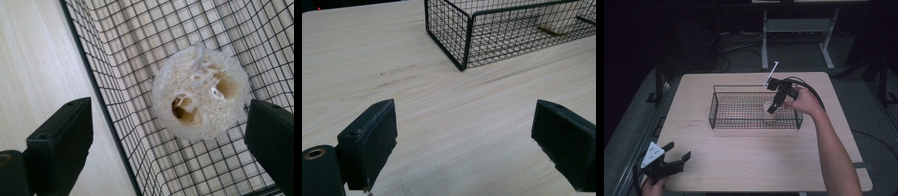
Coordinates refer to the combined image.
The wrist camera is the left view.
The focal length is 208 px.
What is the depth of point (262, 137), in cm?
8.5
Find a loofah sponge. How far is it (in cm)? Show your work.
Position in the image: (202, 93)
Endpoints: (158, 118), (241, 67)
Size in pixels = sqrt((241 - 158)^2 + (118 - 67)^2) = 97 px
Real size ≈ 6.0 cm
Depth = focal length * real size / size in pixels = 208 * 6.0 / 97 = 12.9 cm
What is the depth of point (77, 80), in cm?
22.4
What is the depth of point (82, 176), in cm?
22.3
